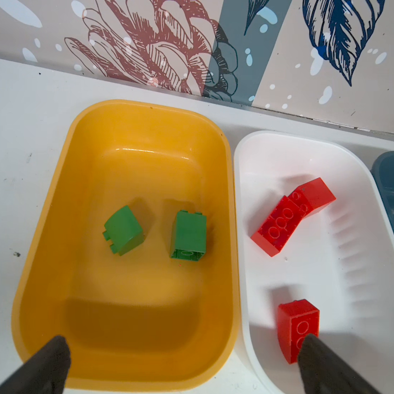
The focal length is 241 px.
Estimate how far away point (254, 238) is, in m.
0.275
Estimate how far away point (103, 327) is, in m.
0.223
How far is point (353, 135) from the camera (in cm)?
39.8
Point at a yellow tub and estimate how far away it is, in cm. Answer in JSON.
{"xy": [45, 258], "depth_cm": 19.5}
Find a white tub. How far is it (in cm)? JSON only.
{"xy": [360, 240], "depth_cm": 26.8}
